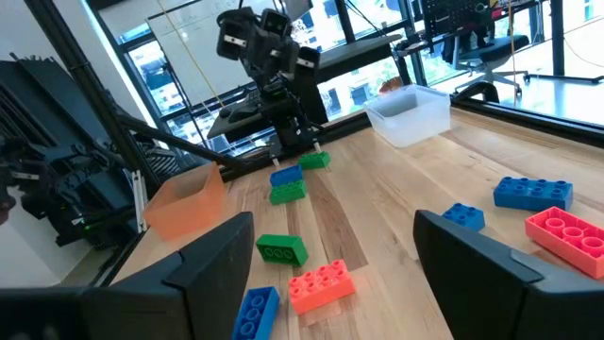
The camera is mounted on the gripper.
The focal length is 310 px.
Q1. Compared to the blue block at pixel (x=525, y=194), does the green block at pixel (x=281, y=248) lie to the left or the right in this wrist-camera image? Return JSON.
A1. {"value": "left"}

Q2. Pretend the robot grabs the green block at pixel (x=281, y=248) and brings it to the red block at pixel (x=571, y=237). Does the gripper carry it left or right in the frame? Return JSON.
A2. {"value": "right"}

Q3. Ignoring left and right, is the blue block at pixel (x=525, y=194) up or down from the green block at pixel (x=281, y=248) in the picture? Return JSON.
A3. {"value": "up"}

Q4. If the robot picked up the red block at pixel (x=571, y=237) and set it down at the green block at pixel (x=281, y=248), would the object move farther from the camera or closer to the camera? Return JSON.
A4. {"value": "farther"}

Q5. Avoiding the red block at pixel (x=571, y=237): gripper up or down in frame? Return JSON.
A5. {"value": "up"}

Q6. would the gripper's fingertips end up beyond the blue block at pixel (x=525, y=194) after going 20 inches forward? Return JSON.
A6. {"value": true}

